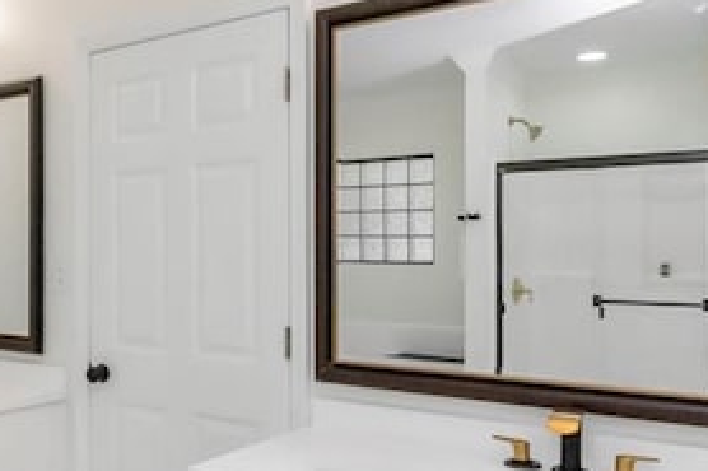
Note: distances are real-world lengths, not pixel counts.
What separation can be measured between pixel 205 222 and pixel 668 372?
4.29 feet

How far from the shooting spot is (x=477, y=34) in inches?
84.1

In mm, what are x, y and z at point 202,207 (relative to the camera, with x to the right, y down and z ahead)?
(-480, -88, 2494)

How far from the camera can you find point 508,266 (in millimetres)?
2104

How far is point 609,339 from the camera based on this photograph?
1981 millimetres

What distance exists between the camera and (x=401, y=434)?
2.18 meters

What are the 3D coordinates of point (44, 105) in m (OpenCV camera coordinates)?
(-1.14, -0.48, 2.82)

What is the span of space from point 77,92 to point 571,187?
166 cm

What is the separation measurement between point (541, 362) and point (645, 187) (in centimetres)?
46

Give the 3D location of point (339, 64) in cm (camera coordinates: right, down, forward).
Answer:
(-5, -48, 229)

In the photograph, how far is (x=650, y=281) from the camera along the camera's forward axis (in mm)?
1965

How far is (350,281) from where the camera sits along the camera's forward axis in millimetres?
2267

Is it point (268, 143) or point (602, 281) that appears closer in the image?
point (602, 281)

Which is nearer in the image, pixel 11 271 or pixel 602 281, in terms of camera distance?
pixel 602 281

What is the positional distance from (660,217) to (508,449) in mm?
643

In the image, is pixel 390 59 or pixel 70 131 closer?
pixel 390 59

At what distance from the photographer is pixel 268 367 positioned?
237cm

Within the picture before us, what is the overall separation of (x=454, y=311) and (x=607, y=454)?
47 centimetres

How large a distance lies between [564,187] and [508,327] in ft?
1.18

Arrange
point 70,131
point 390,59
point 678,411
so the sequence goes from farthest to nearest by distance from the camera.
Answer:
1. point 70,131
2. point 390,59
3. point 678,411

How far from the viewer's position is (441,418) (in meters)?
2.14

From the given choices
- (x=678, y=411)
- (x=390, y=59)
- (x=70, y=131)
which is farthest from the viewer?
(x=70, y=131)

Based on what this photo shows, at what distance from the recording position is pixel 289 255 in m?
2.35
